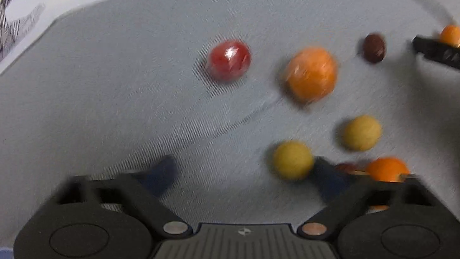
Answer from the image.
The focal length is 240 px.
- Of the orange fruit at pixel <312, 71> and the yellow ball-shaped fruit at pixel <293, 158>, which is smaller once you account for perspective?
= yellow ball-shaped fruit
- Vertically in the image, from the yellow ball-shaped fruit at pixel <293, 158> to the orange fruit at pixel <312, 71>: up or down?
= up
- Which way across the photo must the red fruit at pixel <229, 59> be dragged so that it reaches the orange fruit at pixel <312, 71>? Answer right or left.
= right
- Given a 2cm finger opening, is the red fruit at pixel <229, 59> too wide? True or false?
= true
